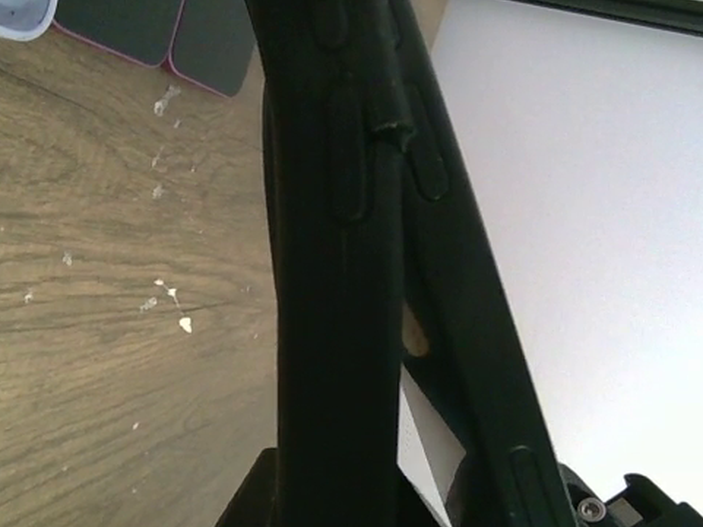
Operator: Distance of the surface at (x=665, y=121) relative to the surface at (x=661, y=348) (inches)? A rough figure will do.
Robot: Approximately 11 in.
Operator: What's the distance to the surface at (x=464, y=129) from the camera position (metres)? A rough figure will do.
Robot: Approximately 0.78 m.
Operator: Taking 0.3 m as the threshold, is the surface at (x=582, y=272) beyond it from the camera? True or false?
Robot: True.
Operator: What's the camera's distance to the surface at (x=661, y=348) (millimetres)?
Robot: Approximately 724 mm.
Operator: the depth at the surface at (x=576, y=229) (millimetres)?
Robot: Approximately 747 mm.
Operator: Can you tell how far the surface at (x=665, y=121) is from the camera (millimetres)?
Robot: Approximately 721 mm.
